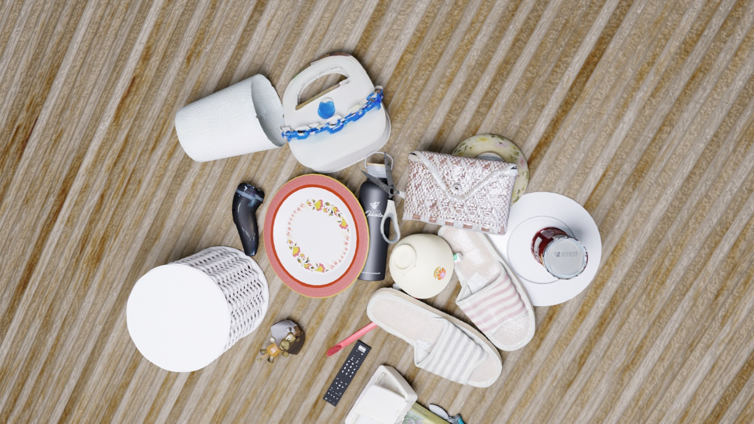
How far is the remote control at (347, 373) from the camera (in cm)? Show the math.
Edges: (364, 343), (328, 402)
Real size parallel to the image plane: about 13.6 cm
Size in the image = sqrt((364 - 328)^2 + (402 - 343)^2) = 69 px
Focal length: about 540 px
Distance = focal length * real size / size in the image = 540 * 13.6 / 69 = 106.4 cm
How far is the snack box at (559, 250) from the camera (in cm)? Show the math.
Edges: (535, 233), (581, 272)
Real size parallel to the image plane: about 10.1 cm
Size in the image = sqrt((581 - 535)^2 + (272 - 233)^2) = 60 px
Distance = focal length * real size / size in the image = 540 * 10.1 / 60 = 90.9 cm
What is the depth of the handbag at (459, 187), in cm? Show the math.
Edges: (406, 185), (511, 199)
Real size parallel to the image plane: about 17.9 cm
Size in the image = sqrt((511 - 406)^2 + (199 - 185)^2) = 106 px
Distance = focal length * real size / size in the image = 540 * 17.9 / 106 = 91.2 cm
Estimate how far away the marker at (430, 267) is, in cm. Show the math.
Edges: (389, 260), (461, 260)
Real size parallel to the image plane: about 13.2 cm
Size in the image = 461 - 389 = 72 px
Distance = focal length * real size / size in the image = 540 * 13.2 / 72 = 99.0 cm
